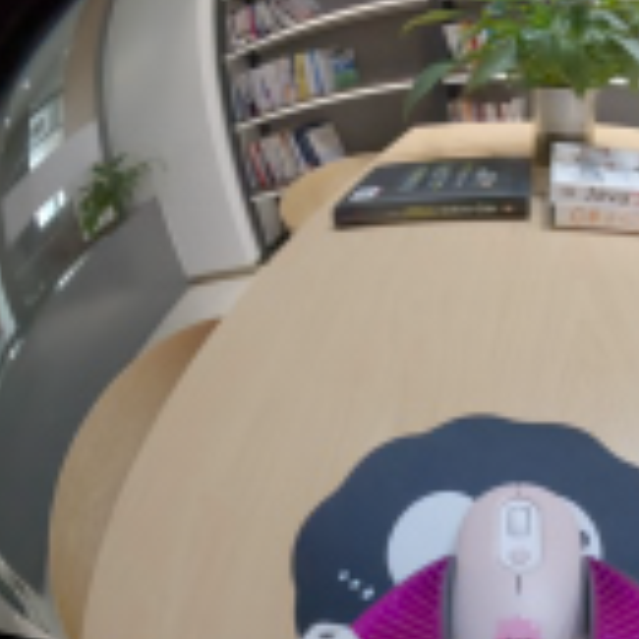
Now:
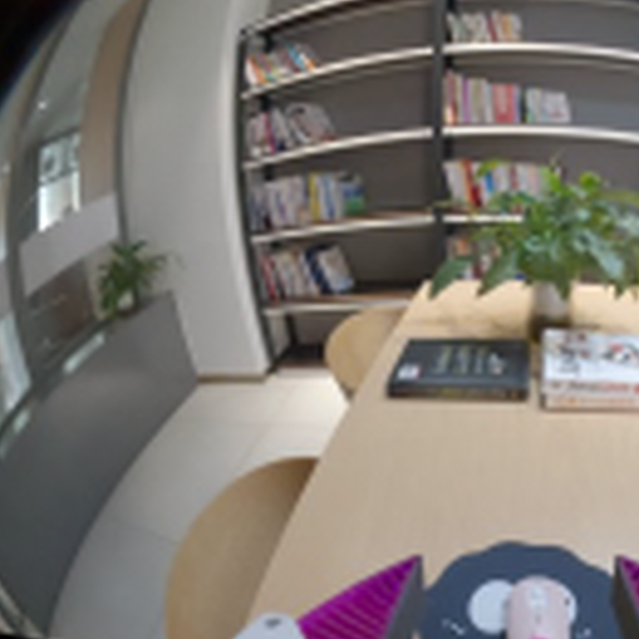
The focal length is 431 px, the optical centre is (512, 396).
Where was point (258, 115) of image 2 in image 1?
[239, 11]
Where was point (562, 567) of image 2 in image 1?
[575, 469]
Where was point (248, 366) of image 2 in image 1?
[238, 258]
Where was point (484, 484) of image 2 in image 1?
[447, 323]
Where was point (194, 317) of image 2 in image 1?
[180, 217]
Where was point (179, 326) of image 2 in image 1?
[166, 230]
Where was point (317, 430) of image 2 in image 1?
hidden
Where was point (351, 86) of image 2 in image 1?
out of view
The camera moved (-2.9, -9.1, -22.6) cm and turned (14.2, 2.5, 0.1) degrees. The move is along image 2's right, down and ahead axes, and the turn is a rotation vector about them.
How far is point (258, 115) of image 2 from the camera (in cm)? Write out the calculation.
In image 1: (239, 11)
Lens distortion: too large to triangulate
Estimated depth ≈ 160.8 cm
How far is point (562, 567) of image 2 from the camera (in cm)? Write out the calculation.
In image 1: (575, 469)
Lens distortion: too large to triangulate
Estimated depth ≈ 45.4 cm
